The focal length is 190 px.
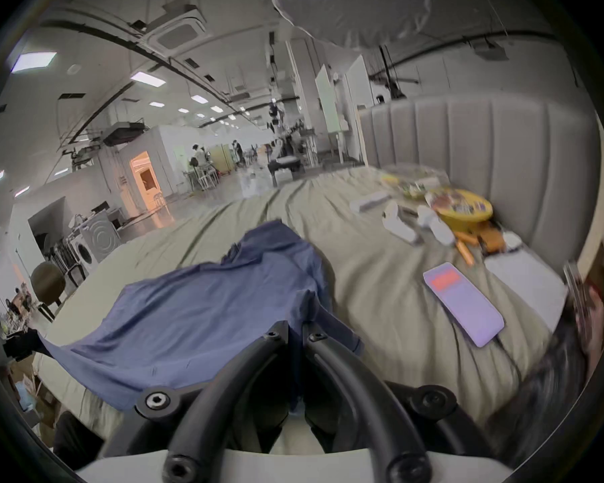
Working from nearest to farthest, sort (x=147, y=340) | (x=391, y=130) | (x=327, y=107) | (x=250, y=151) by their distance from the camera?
1. (x=147, y=340)
2. (x=391, y=130)
3. (x=327, y=107)
4. (x=250, y=151)

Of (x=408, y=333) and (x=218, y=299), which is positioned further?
(x=218, y=299)

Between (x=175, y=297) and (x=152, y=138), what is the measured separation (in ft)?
25.981

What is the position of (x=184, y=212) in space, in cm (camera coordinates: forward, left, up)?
(372.7, 263.7, 65.9)

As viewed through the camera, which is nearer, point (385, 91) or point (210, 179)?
point (385, 91)

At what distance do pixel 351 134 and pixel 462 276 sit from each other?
12.727ft

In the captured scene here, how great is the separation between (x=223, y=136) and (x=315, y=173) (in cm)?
523.4

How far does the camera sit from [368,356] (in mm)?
208

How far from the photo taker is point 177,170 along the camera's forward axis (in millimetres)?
5787

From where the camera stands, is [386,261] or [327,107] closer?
[386,261]

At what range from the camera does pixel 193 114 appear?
5602mm

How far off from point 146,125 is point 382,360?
896.4 centimetres

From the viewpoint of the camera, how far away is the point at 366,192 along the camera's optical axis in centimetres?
67.3

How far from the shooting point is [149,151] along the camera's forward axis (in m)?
5.071

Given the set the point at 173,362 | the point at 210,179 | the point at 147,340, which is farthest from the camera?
the point at 210,179

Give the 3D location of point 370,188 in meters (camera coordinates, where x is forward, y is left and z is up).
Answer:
(0.707, -0.272, 0.211)

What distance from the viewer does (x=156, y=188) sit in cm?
587.1

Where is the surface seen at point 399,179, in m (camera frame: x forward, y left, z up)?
(0.655, -0.380, 0.239)

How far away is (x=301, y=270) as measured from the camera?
0.368 metres

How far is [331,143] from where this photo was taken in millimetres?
4909

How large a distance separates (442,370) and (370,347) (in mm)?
105

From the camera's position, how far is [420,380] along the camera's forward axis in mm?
158

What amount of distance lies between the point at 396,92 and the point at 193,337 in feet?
15.017
